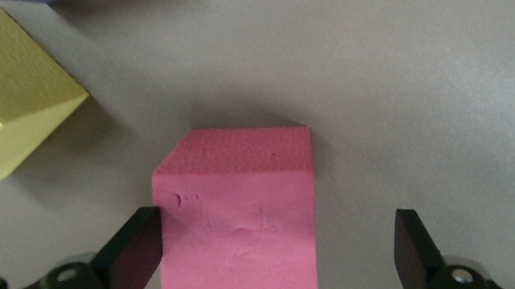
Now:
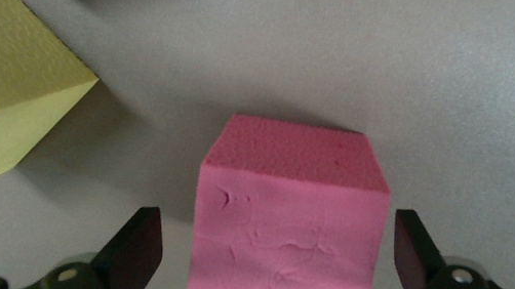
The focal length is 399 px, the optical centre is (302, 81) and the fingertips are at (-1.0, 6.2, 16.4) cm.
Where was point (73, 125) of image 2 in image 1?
[65, 135]
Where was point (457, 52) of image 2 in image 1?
[405, 69]
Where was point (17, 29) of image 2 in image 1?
[17, 51]
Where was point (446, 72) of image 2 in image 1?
[397, 86]
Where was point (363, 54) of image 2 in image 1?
[324, 71]
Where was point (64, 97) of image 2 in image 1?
[58, 111]
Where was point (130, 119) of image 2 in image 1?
[117, 129]
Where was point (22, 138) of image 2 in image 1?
[18, 148]
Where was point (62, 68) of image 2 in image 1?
[56, 84]
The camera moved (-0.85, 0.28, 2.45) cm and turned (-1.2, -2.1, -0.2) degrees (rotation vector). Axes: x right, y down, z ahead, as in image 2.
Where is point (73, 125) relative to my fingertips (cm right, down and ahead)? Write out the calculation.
Match in image 1: (65, 135)
Lens distortion: small, but the shift is too small to rely on once the turn is undone
Depth: about 18.0 cm
Right of the camera: about -10.5 cm
Down from the camera: about 2.0 cm
From the fingertips = (right, down, depth) - fingertips = (-10.5, 2.0, 18.0) - (-1.0, 6.2, 16.4) = (-9.5, -4.2, 1.6) cm
Is that point where the fingertips would close? no
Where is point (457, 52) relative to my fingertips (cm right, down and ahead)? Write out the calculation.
Match in image 1: (405, 69)
Lens distortion: small
Corrected for the turn = (405, 69) rotated by (1.2, 2.1, 0.2) degrees = (421, 61)
Shift in x = 421 - 457 = -36 px
Pixels from centre = 421 - 302 = 119 px
Depth = (focal length * move right - pixels from centre * move ahead) / shift = (399 * (-0.85) - 119 * 2.45) / (-36) = (-339.15 - 291.55) / (-36) = -630.7 / (-36) = 17.5 cm
Right of the camera = (x - centre x) * depth / focal length = (457 - 302) * 17.5 / 399 = 6.8 cm
Down from the camera = (y - centre y) * depth / focal length = (52 - 81) * 17.5 / 399 = -1.3 cm
From the fingertips = (right, down, depth) - fingertips = (6.8, -1.3, 17.5) - (-1.0, 6.2, 16.4) = (7.8, -7.5, 1.1) cm
Is that point where the fingertips would close? no
